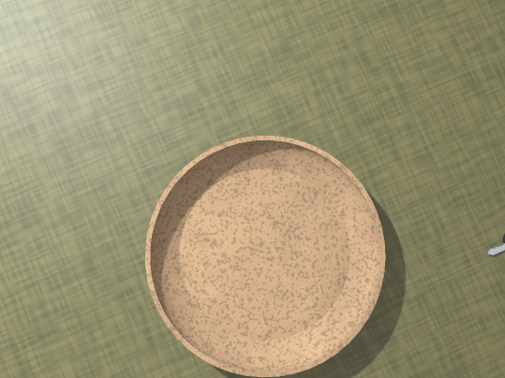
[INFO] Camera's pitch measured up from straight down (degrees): 7
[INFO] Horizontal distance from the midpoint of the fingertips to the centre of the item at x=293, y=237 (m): 0.049
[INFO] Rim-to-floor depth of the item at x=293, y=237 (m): 0.021
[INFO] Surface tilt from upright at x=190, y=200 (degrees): 60
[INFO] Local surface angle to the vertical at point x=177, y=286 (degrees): 59
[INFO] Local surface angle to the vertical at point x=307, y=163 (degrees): 52
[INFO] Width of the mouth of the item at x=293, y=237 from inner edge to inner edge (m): 0.200
